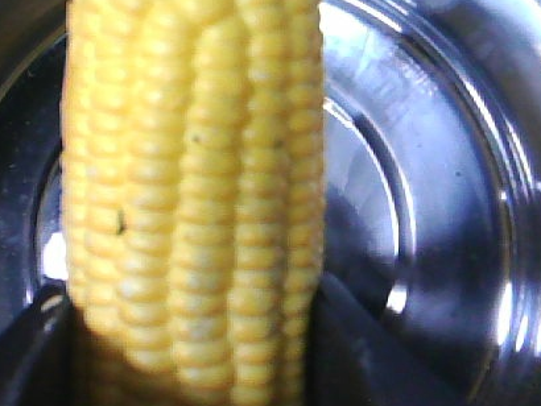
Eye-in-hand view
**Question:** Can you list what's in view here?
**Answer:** An ear of corn, a shiny metal dish and dark gripper fingers

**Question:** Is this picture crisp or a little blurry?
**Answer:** A little blurry

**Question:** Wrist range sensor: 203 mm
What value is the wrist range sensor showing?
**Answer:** 203 mm

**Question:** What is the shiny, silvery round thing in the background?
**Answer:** A metal dish or bowl

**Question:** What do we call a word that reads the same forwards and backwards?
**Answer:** A word that reads the same both ways is called a palindrome.

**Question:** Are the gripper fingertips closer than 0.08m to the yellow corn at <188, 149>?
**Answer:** Yes

